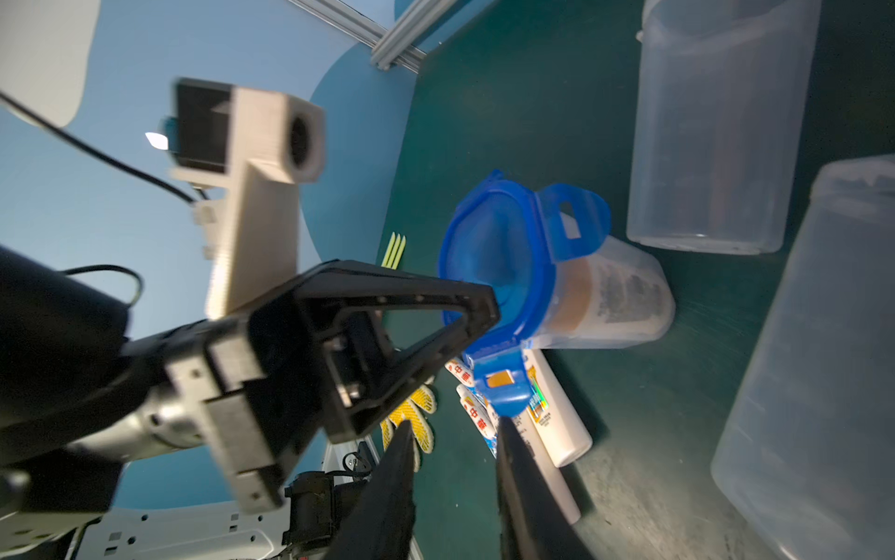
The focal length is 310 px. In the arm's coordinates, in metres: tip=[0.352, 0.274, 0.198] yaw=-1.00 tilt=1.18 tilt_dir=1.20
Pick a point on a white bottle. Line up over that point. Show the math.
White bottle: at (567, 440)
Where the gripper would land: (696, 420)
Gap right in the image ≈ -0.079 m
Gap up in the image ≈ -0.016 m
Image right, in the arm's axes = (cos(yaw), sin(yaw)) = (cos(-1.00), sin(-1.00)) = (0.540, -0.841)
Image up, in the arm's axes = (-sin(yaw), cos(yaw)) = (0.841, 0.540)
Move = gap right × image right + gap up × image up = -0.079 × (0.540, -0.841) + (-0.016) × (0.841, 0.540) = (-0.056, 0.058) m
New position = tip + move = (0.352, 0.274) + (-0.056, 0.058) = (0.296, 0.332) m
Length of the move = √((-0.056)² + 0.058²) = 0.081 m
Already lined up (within 0.02 m)? 0.081 ≥ 0.02, so no
